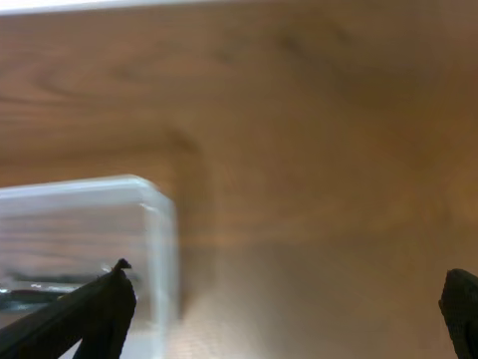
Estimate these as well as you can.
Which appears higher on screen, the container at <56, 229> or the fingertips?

the container at <56, 229>

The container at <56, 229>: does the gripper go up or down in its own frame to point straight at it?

down

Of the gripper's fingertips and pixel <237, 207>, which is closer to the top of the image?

pixel <237, 207>

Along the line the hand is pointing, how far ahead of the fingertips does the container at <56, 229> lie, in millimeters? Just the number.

265

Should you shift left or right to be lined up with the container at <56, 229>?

left

